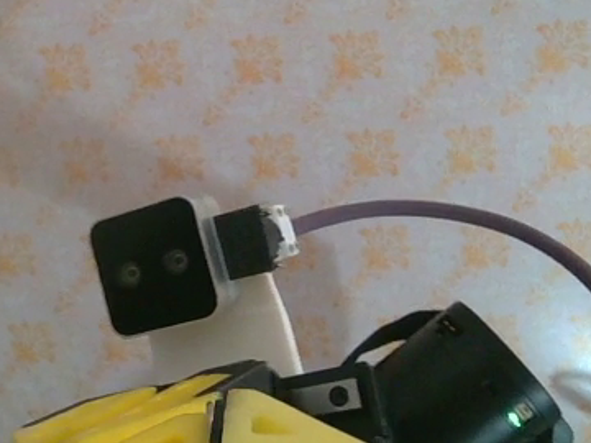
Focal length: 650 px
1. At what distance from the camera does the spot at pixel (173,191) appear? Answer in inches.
Maybe 24.9 inches.
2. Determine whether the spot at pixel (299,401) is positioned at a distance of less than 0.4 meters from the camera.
Yes.
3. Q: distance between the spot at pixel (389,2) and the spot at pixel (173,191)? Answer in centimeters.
approx 27.4 centimeters
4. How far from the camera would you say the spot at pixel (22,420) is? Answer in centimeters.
Maybe 66.3 centimeters.
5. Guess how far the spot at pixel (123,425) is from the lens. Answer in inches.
5.3 inches from the camera.
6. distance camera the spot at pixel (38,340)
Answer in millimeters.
Close to 648 millimeters.
